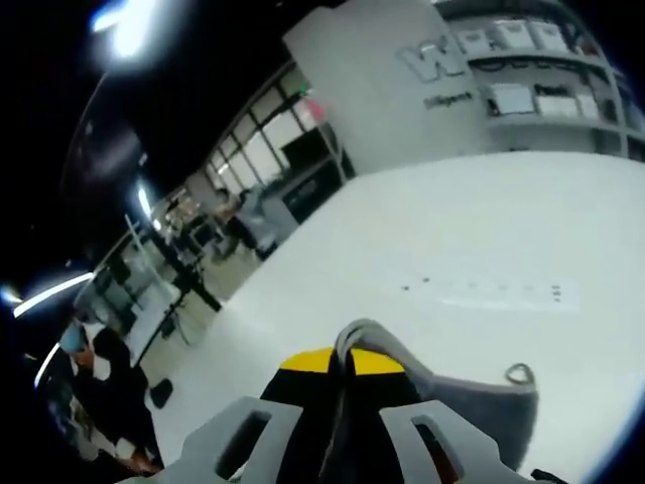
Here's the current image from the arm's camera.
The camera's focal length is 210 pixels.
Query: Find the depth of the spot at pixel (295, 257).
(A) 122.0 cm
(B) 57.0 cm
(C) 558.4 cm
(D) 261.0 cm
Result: (B) 57.0 cm
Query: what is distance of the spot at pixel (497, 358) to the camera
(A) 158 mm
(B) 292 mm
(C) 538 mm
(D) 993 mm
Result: (A) 158 mm
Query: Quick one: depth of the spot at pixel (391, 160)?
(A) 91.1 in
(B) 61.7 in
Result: (A) 91.1 in
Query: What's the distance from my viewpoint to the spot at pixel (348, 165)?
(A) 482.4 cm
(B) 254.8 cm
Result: (B) 254.8 cm
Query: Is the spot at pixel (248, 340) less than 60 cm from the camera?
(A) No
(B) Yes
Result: (B) Yes
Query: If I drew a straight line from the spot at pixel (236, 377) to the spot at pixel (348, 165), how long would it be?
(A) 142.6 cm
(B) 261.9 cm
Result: (B) 261.9 cm
